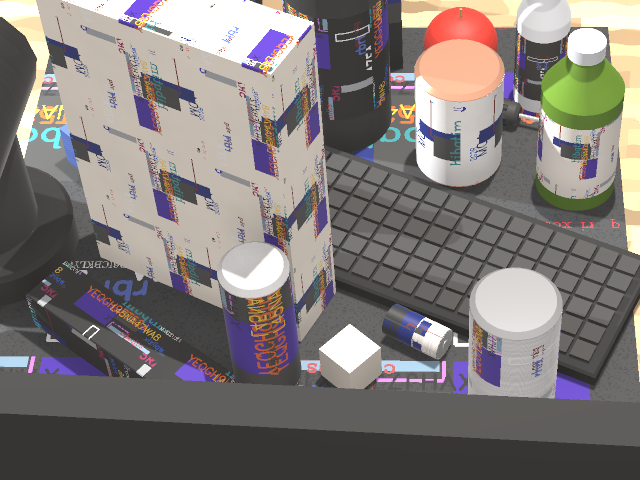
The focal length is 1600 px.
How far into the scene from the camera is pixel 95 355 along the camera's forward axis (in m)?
1.25

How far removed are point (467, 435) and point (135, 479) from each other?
0.465ft

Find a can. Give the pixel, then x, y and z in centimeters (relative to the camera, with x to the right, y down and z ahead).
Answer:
(514, 334), at (13.6, 6.6, 111.9)

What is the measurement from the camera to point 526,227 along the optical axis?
131.9 centimetres

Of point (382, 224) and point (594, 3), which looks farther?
point (594, 3)

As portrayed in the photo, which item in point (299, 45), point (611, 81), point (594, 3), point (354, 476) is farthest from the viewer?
point (594, 3)

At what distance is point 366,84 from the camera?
1.36 meters

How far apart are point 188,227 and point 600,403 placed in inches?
26.24

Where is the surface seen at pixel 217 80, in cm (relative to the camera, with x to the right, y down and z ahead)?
(-7.0, -10.9, 109.0)

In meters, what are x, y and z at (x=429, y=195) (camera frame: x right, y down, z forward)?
(0.092, -0.037, 1.349)

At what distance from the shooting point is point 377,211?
1.34m

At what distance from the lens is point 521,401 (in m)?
0.62

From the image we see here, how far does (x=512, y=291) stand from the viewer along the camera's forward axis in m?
1.14

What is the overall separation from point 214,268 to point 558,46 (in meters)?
0.36

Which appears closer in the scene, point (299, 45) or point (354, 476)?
point (354, 476)

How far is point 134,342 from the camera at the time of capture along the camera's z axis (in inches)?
48.65

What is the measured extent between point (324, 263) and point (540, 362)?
205 mm

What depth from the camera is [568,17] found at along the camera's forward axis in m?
1.36
